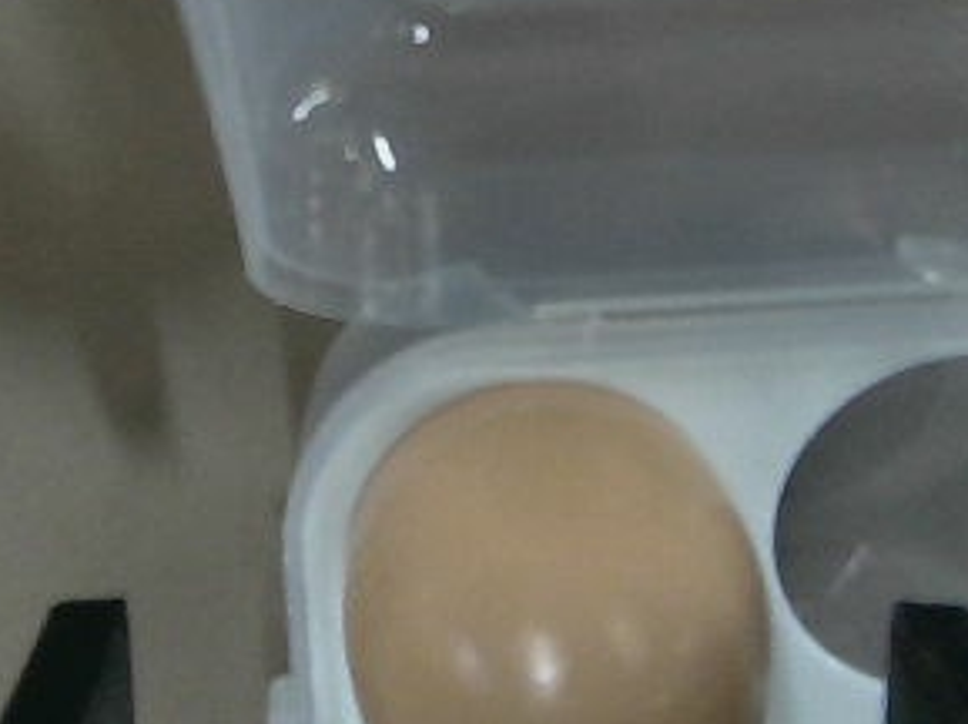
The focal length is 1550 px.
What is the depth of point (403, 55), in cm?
18.6
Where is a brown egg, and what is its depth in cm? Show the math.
Position in the image: (554, 574)
Edge pixels: (346, 635), (765, 635)
Size in the image = 765 - 346 = 419 px
Physical size ≈ 3.9 cm
Depth = focal length · physical size / size in the image = 1550 · 3.9 / 419 = 14.4 cm
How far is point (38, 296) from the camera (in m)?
0.194
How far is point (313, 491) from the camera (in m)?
0.160
